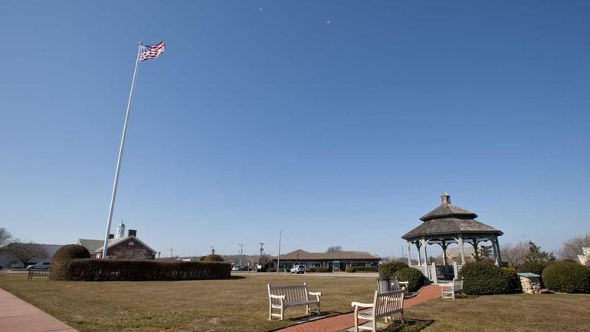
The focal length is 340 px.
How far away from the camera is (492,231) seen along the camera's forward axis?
845 inches

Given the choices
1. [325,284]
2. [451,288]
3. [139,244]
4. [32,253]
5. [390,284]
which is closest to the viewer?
[390,284]

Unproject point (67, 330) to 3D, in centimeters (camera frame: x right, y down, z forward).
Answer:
(-488, 354, 720)

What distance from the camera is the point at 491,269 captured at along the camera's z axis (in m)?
16.0

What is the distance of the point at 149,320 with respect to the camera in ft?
29.2

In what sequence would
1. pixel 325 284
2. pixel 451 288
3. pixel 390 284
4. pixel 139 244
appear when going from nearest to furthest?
1. pixel 390 284
2. pixel 451 288
3. pixel 325 284
4. pixel 139 244

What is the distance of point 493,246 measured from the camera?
21828 millimetres

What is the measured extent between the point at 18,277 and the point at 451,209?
125 ft

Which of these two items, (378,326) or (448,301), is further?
(448,301)

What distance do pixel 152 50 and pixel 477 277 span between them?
2861cm

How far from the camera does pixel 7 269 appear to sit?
61.5 m

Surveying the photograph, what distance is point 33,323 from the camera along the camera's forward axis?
26.0ft

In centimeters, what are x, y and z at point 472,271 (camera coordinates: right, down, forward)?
(852, 508, 1612)

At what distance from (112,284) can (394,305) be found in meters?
21.7

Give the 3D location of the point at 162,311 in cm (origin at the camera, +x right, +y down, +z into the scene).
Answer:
(-411, 453, 1045)

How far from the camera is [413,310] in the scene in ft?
35.8

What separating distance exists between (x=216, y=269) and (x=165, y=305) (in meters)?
25.7

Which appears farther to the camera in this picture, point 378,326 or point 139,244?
point 139,244

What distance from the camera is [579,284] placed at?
15.8 meters

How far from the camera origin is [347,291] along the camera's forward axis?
18453mm

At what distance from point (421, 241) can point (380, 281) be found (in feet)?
44.8

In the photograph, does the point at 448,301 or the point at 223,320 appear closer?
the point at 223,320

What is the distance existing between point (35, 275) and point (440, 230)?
36.5 metres
